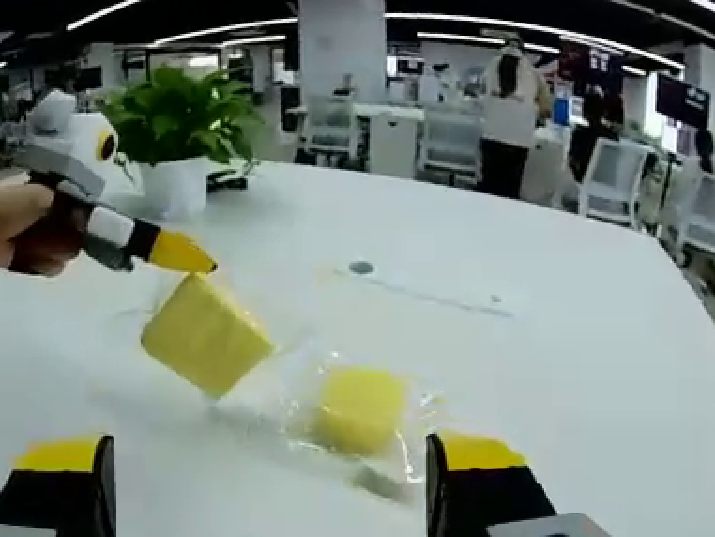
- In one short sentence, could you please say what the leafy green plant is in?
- The leafy green plant is in a white pot.
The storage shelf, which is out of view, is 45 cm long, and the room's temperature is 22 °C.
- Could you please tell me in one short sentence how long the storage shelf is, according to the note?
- The storage shelf is 45 cm long.
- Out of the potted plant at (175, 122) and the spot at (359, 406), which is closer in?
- Looks like the spot at (359, 406).
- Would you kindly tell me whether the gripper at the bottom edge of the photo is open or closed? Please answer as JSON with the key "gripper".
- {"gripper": "open"}
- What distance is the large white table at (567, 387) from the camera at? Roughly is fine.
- 401 mm.
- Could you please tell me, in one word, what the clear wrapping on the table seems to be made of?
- Plastic
